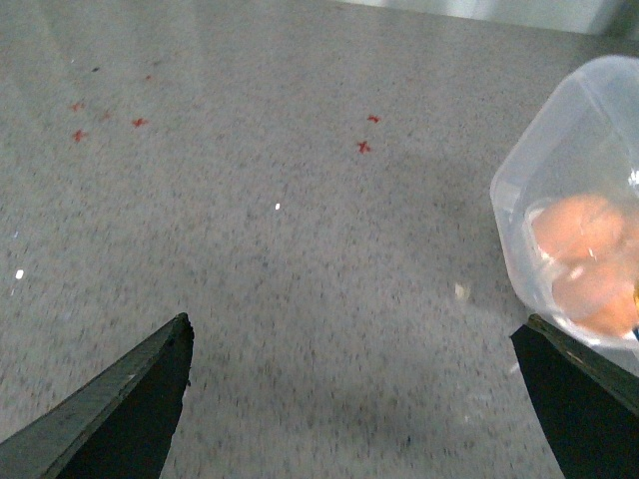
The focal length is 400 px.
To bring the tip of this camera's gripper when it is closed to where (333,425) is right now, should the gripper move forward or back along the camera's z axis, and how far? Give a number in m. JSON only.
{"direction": "forward", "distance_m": 0.099}

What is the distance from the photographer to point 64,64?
43.6cm

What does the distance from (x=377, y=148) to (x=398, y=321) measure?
173mm

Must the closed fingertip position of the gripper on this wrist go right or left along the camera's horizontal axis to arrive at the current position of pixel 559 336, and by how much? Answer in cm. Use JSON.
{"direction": "right", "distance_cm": 4.5}

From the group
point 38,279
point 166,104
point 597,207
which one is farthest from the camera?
point 166,104

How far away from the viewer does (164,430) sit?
0.279ft

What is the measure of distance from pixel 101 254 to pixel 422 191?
0.786 feet

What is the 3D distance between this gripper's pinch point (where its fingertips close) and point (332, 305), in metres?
0.145

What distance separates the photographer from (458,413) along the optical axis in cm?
20.6

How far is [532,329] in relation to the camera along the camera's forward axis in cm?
9.4

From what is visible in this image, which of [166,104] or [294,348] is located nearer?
[294,348]

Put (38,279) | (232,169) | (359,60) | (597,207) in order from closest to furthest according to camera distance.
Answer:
(597,207) → (38,279) → (232,169) → (359,60)

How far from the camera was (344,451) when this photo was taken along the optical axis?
0.635 feet

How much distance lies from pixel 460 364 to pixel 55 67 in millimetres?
496

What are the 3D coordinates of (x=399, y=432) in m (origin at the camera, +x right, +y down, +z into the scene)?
(0.041, 0.094, 0.200)

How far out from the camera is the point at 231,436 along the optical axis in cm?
19.7

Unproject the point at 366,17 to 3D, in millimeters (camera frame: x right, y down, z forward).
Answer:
(67, -318, 550)

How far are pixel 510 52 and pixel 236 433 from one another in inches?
20.78

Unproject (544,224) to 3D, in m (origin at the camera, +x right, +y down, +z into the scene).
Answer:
(0.132, -0.013, 0.232)

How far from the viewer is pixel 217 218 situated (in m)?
0.291

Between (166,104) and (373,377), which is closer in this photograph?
(373,377)

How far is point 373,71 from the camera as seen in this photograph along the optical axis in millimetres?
448

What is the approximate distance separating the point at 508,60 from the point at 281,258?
1.328 feet

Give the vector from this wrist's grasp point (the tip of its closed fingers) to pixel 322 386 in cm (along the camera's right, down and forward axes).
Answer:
(-0.7, 5.4, 11.2)

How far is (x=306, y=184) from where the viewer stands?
31.8 centimetres

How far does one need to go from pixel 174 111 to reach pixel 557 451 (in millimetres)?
392

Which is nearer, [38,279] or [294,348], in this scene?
[294,348]
